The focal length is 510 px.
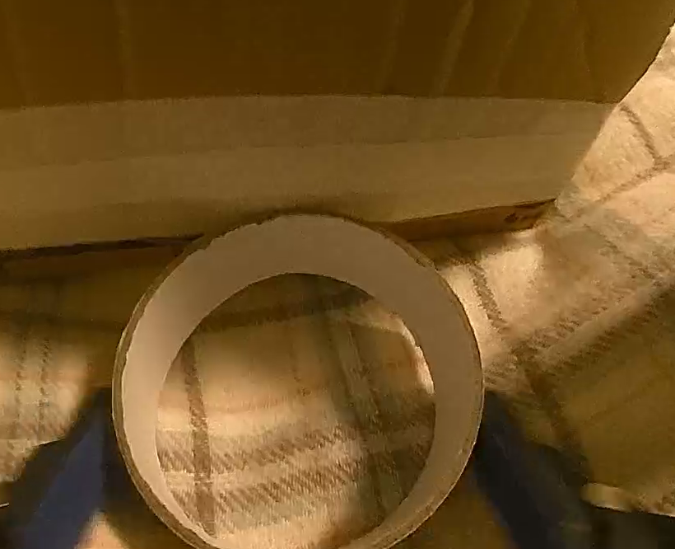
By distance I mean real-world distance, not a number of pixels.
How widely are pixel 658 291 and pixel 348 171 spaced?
93mm

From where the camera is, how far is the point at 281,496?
116mm

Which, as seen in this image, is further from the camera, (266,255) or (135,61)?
(266,255)

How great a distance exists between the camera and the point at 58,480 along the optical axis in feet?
0.24

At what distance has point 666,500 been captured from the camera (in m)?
0.09

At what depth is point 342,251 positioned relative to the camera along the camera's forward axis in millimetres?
127

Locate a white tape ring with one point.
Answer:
(300,397)

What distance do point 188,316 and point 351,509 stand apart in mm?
63

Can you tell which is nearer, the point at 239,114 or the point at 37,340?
the point at 239,114

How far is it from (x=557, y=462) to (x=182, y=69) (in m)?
0.10

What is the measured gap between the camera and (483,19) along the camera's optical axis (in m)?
0.08

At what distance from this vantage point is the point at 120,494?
98mm

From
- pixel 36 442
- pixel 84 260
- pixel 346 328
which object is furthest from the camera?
pixel 346 328

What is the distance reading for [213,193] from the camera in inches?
4.32

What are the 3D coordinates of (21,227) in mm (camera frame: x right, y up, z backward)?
(-75, 11, -104)

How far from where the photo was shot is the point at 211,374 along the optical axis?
140mm

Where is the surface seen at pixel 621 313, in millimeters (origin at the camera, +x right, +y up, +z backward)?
(78, -11, -123)

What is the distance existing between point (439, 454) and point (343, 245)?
0.06 metres

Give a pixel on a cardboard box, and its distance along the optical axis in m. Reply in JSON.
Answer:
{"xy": [225, 26], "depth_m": 0.075}
